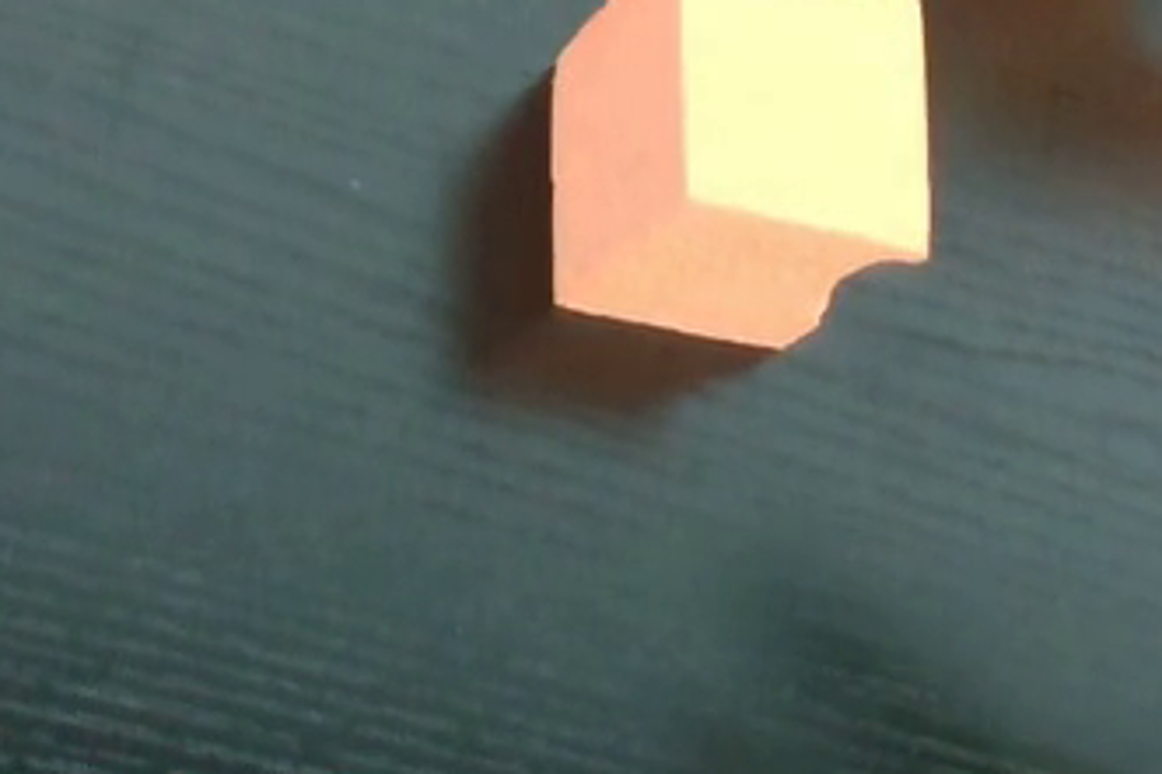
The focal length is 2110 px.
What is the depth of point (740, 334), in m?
0.299
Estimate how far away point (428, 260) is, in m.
0.280
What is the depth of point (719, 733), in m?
0.284
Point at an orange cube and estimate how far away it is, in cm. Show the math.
Pixel: (743, 96)
Endpoints: (554, 140), (925, 140)
Apparent size = 925 - 554 = 371 px
True size ≈ 5.0 cm
Distance = focal length * true size / apparent size = 2110 * 5.0 / 371 = 28.4 cm
